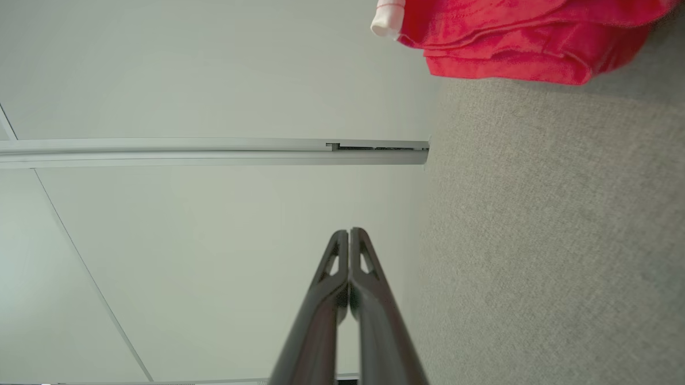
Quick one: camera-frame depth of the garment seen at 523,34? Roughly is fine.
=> 5 inches.
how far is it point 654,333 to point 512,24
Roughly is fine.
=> 6 inches.
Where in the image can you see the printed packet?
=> Not in view.
